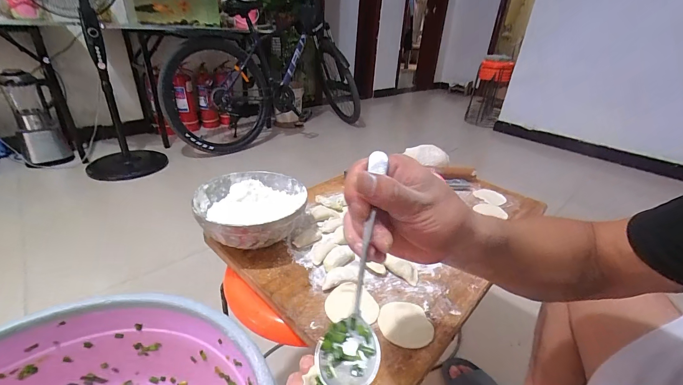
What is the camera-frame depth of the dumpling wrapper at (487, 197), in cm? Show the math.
Edge pixels: (472, 192), (506, 201)
True size across the line of sight: about 7.9 cm
Apparent size = sqrt((506 - 472)^2 + (201 - 192)^2) = 35 px
Focal length: about 310 px
Distance from the camera = focal length * true size / apparent size = 310 * 7.9 / 35 = 70.0 cm
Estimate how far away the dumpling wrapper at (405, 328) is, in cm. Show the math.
Edge pixels: (378, 325), (433, 325)
True size across the line of sight: about 6.8 cm
Apparent size = 433 - 378 = 55 px
Distance from the camera = focal length * true size / apparent size = 310 * 6.8 / 55 = 38.3 cm
